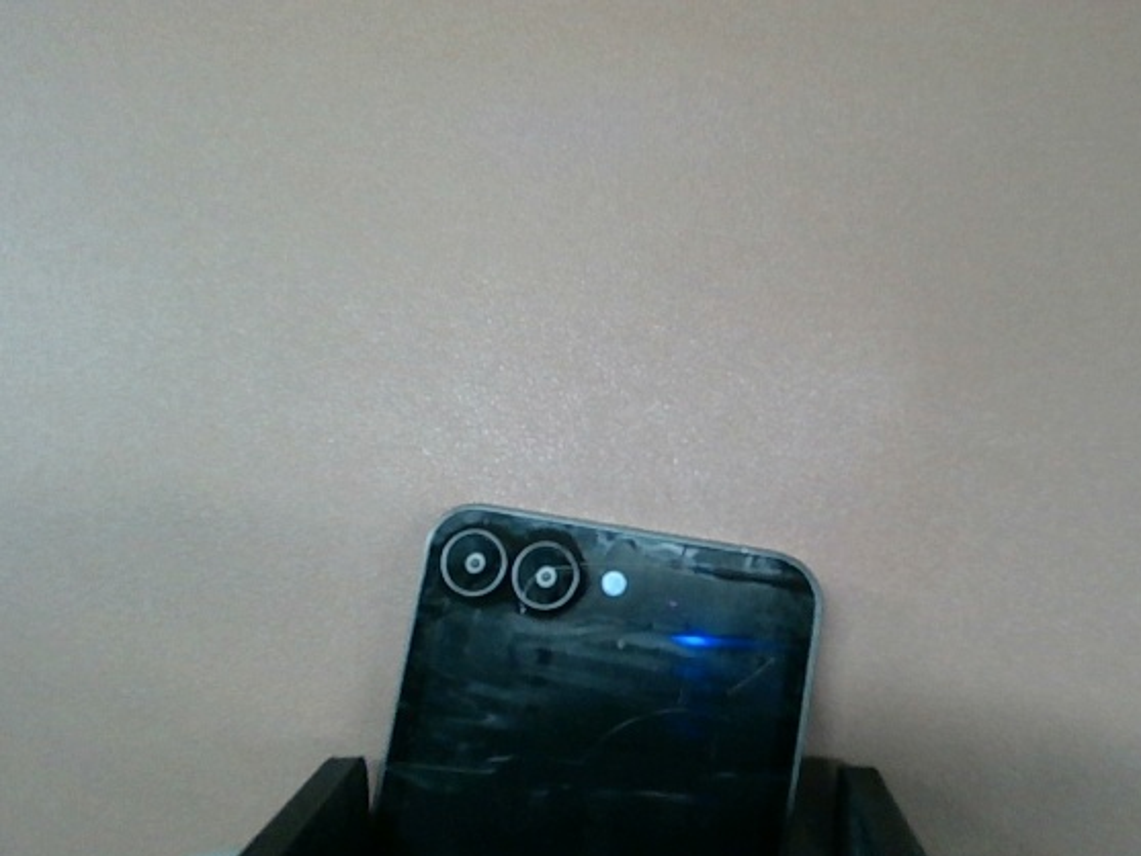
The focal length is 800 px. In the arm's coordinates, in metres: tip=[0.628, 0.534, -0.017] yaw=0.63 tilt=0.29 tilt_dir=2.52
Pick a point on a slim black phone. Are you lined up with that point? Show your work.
Slim black phone: at (595, 756)
Where the gripper would land: (608, 783)
Error right in the image ≈ 0.002 m
Error up in the image ≈ 0.010 m
Image right, in the arm's axes = (cos(yaw), sin(yaw)) = (cos(0.63), sin(0.63)) = (0.808, 0.589)
Image up, in the arm's axes = (-sin(yaw), cos(yaw)) = (-0.589, 0.808)
Move = error right × image right + error up × image up = 0.002 × (0.808, 0.589) + 0.010 × (-0.589, 0.808) = (-0.004, 0.009) m
Goal = tip + move = (0.628, 0.534) + (-0.004, 0.009) = (0.624, 0.543) m
Length of the move = √((-0.004)² + 0.009²) = 0.010 m
Lined up (within 0.02 m)? 0.010 < 0.02, so yes
